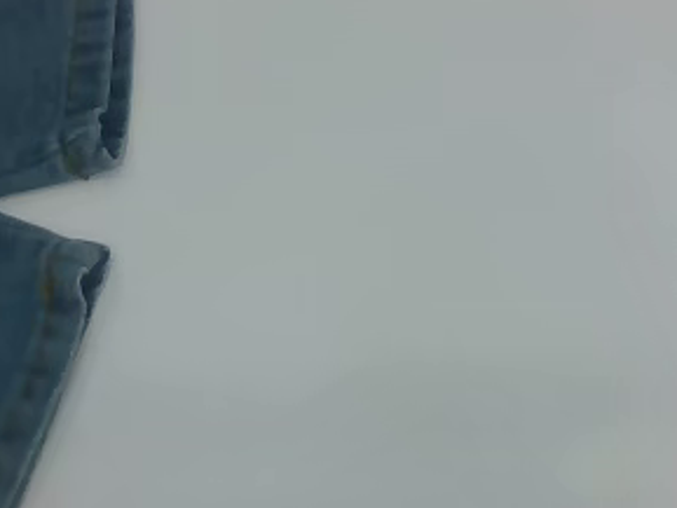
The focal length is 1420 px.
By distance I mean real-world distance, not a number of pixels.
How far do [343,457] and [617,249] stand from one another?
12.1cm

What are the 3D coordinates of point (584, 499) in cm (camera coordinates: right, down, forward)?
(7.5, 7.5, 43.6)

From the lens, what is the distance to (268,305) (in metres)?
0.481

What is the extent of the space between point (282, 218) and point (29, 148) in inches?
3.95

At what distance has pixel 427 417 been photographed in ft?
1.490

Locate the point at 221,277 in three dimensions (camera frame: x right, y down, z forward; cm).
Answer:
(-4.0, 0.8, 48.9)

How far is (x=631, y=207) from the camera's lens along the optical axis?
0.499m

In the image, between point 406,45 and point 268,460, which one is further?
point 406,45

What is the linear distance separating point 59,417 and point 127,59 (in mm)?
157

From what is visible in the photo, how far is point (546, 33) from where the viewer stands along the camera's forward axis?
0.547 m

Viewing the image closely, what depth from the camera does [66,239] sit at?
50.0 centimetres

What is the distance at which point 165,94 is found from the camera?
538 mm

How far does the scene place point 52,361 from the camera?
0.471m

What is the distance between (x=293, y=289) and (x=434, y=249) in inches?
1.99

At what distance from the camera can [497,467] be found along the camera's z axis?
1.455ft

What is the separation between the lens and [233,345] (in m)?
0.473

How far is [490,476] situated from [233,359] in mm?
94

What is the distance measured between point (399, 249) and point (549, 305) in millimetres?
55

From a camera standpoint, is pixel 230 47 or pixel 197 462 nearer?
pixel 197 462

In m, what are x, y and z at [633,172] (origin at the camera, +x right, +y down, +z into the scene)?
(0.103, -0.028, 0.508)

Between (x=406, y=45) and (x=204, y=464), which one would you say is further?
(x=406, y=45)
